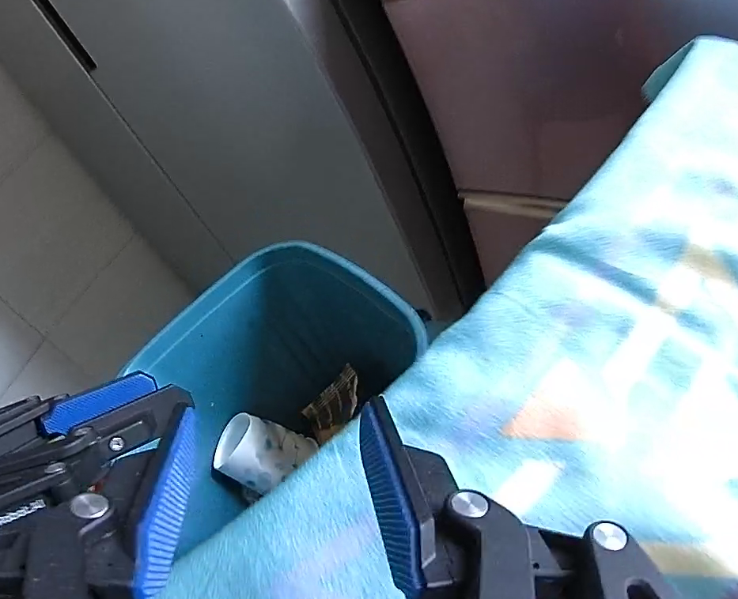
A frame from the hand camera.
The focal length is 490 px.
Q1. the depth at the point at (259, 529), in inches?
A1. about 6.1 inches

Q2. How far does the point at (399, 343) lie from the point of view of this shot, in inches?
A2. about 11.3 inches

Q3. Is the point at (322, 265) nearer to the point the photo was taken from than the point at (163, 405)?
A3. no

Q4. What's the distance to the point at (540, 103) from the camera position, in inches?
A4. about 19.7 inches

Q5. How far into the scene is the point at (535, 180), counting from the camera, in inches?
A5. about 23.6 inches

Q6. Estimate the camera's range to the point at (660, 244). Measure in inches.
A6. about 6.6 inches

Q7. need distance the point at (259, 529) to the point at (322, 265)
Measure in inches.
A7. about 8.0 inches

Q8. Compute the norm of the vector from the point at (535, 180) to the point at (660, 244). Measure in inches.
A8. about 18.3 inches

